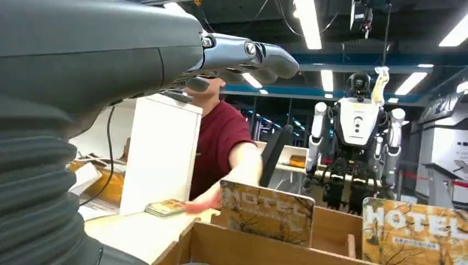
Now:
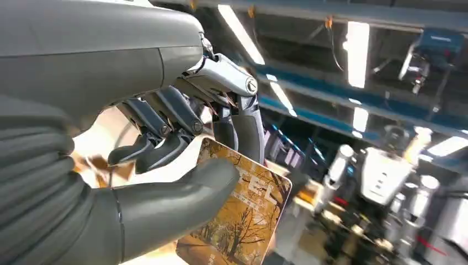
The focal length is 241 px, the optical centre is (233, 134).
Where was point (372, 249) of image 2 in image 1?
[365, 188]
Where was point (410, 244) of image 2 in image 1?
[395, 174]
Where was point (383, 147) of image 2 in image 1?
[351, 95]
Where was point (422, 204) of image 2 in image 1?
[397, 135]
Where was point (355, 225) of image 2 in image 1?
[346, 174]
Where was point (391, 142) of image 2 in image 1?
[357, 88]
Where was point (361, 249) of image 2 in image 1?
[355, 191]
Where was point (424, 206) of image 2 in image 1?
[399, 136]
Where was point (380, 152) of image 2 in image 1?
[350, 99]
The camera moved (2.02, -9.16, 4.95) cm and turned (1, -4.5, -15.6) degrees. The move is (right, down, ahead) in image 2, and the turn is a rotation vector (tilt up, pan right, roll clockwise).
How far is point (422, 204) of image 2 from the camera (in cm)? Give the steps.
Same point in image 1: (397, 135)
Lens distortion: small
With the camera's turn undone = (397, 135) rotated by (-1, 4.5, 15.6) degrees = (419, 189)
Shift in y = 189 - 204 = -15 px
Pixels from centre = 189 - 134 = 55 px
Depth = (focal length * move down - pixels from centre * move ahead) / shift = (241 * (-9.16) - 55 * 4.95) / (-15) = (-2207.56 - 272.25) / (-15) = -2479.81 / (-15) = 165.3 cm
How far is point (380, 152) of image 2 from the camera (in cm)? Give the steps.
Same point in image 1: (350, 99)
Lens distortion: small
With the camera's turn undone = (350, 99) rotated by (-1, 4.5, 15.6) degrees = (379, 139)
Shift in y = 139 - 152 = -13 px
Pixels from centre = 139 - 134 = 5 px
Depth = (focal length * move down - pixels from centre * move ahead) / shift = (241 * (-9.16) - 5 * 4.95) / (-13) = (-2207.56 - 24.75) / (-13) = -2232.31 / (-13) = 171.7 cm
